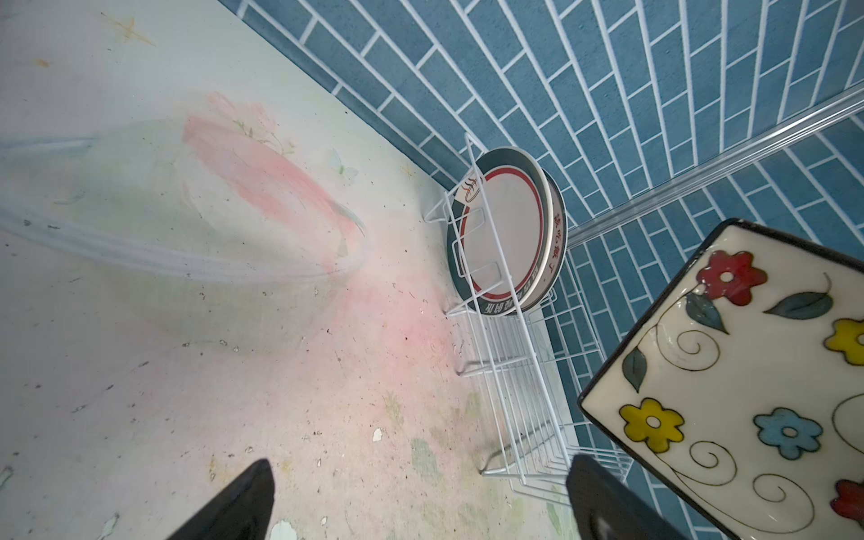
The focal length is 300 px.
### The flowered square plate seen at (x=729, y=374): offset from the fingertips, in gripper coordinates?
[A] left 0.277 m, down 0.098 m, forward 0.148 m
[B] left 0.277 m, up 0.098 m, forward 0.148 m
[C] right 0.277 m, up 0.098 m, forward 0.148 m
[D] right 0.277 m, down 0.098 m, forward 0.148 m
D

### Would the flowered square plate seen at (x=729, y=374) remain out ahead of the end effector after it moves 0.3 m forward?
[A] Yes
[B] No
B

